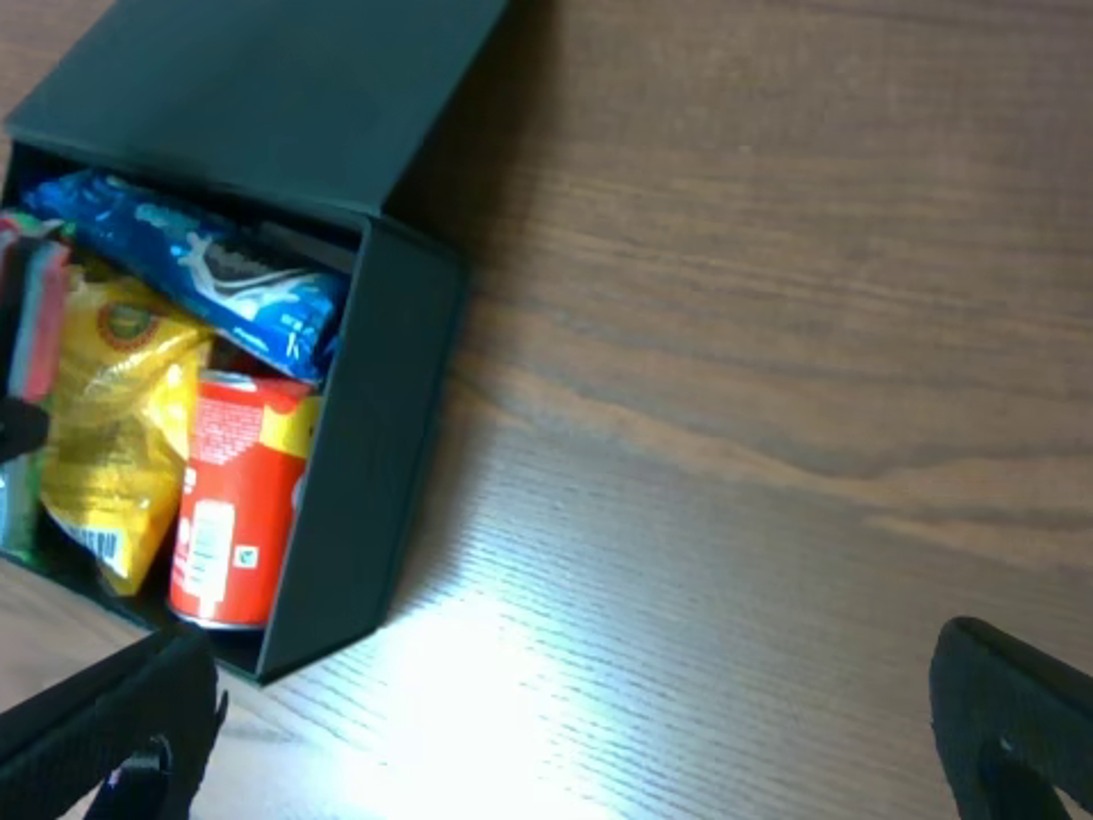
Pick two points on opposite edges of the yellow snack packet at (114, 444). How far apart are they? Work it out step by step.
Physical span ≈ 11.7 cm
Edges: (93, 553), (145, 285)
Span in pixels = √((145 − 93)² + (553 − 285)²) = 273 px
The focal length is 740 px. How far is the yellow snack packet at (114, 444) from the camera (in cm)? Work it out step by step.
Depth = focal length × physical span / span in pixels = 740 × 11.7 / 273 = 31.7 cm
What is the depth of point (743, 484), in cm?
29.6
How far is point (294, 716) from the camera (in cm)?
36.3
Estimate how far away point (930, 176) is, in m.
0.276
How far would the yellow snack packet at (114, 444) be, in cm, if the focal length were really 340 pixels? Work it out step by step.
Depth = focal length × physical span / span in pixels = 340 × 11.7 / 273 = 14.6 cm
